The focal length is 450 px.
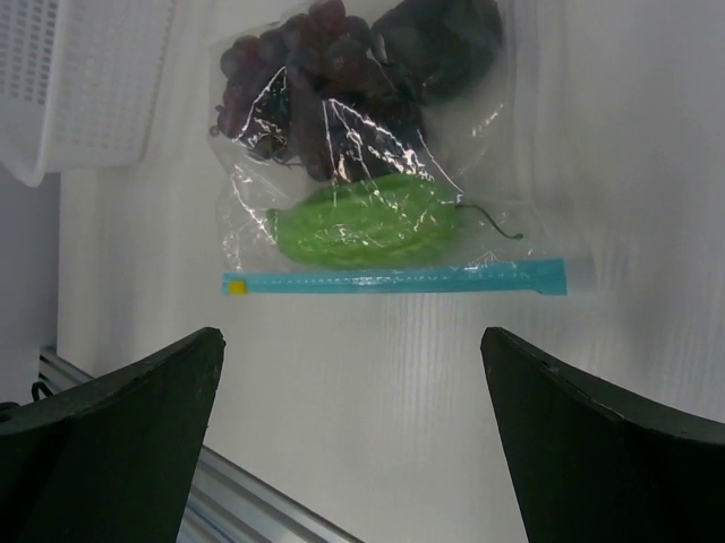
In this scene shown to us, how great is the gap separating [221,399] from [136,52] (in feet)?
1.13

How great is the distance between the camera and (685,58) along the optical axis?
18.2 cm

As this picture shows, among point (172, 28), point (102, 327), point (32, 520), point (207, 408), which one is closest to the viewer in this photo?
point (32, 520)

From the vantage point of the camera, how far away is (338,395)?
0.31 metres

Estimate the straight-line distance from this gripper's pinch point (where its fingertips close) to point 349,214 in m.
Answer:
0.10

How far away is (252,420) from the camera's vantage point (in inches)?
14.61

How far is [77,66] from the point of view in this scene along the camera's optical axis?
0.38 meters

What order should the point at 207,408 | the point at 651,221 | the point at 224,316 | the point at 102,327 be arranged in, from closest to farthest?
1. the point at 207,408
2. the point at 651,221
3. the point at 224,316
4. the point at 102,327

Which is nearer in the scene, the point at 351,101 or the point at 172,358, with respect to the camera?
the point at 172,358

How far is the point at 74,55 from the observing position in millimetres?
377

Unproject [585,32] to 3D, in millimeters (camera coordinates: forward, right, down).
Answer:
(205, 104, -114)

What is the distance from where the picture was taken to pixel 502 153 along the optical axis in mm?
231

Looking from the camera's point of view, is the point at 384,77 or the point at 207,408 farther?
the point at 384,77

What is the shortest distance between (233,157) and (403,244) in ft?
0.66

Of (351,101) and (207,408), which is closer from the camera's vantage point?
(207,408)

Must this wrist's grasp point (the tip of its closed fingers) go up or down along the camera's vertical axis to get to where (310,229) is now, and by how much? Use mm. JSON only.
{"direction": "up", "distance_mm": 46}

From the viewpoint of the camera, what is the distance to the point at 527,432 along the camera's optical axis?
0.11 metres

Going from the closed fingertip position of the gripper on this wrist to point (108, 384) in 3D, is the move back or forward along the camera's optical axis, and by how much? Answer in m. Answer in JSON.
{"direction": "back", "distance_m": 0.056}

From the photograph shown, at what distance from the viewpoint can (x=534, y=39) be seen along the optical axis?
22.0 cm

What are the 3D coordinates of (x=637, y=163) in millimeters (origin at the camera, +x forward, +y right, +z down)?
(193, 121, -49)

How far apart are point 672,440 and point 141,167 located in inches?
21.19

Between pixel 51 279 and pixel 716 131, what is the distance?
85.6 centimetres

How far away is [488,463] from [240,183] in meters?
0.27

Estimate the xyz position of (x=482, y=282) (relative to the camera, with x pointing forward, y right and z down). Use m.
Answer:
(0.205, 0.055, 0.003)

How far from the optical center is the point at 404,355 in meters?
0.27

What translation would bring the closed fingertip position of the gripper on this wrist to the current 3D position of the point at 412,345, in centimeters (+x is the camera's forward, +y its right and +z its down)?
(12.0, 3.4, 2.2)

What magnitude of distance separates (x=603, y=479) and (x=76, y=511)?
0.09m
